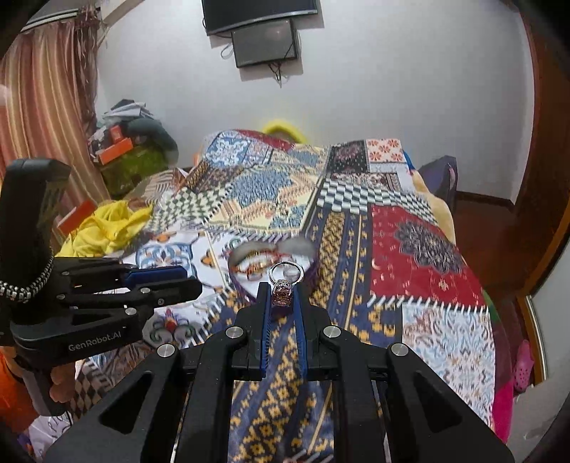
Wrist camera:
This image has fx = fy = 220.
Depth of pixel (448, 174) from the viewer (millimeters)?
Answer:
1003 millimeters
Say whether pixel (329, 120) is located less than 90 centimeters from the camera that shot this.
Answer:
No
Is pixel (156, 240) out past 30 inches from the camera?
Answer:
No
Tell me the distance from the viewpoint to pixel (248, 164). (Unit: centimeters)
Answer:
64.2 centimeters
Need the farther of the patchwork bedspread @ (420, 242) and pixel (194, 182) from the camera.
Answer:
Pixel (194, 182)
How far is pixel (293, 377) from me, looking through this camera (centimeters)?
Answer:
15.3 centimeters
